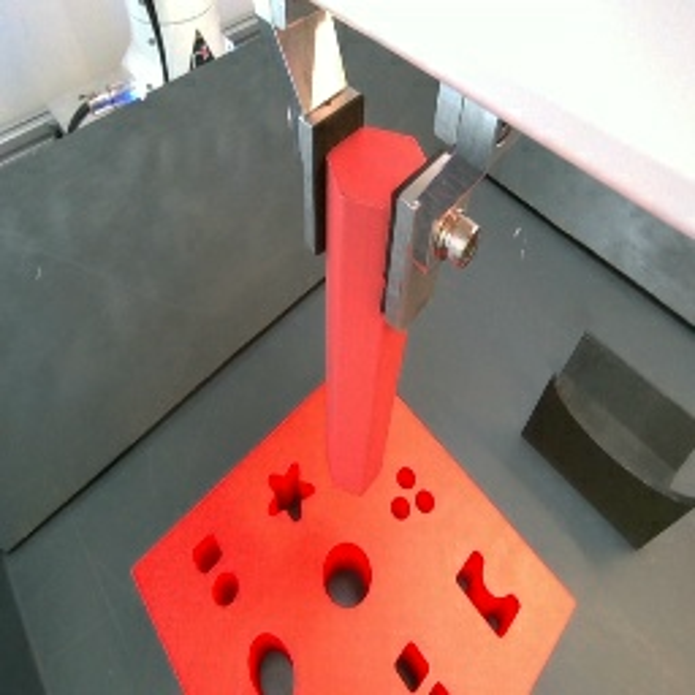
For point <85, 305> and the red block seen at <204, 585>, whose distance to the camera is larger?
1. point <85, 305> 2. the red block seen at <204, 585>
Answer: 1
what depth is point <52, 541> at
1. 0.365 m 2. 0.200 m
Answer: 1
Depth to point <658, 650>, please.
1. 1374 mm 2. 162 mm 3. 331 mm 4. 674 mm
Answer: 3
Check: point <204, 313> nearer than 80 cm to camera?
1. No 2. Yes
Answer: 2
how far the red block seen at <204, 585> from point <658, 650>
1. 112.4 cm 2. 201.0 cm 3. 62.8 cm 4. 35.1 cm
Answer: 4
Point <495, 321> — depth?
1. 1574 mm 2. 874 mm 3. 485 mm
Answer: 3
